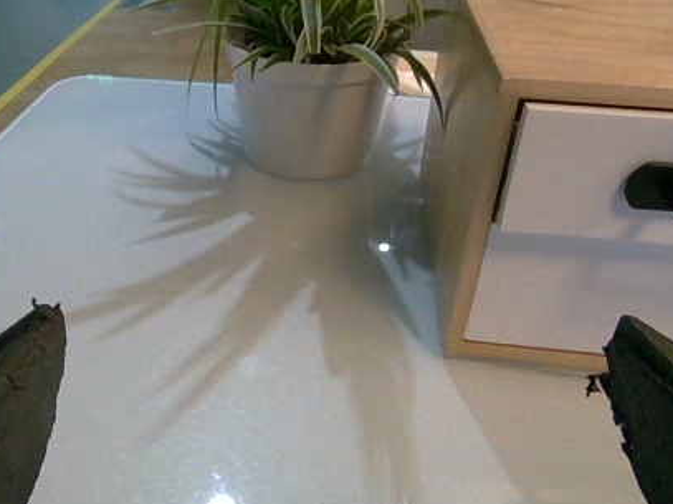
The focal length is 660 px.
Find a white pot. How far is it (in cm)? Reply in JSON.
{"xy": [308, 119], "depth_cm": 62.5}
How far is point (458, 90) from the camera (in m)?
0.49
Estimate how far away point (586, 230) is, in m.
0.37
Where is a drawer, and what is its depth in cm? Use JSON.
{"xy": [569, 179], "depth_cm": 36.0}
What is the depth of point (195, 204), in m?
0.64
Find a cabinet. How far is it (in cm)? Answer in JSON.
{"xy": [619, 37], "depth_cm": 41.7}
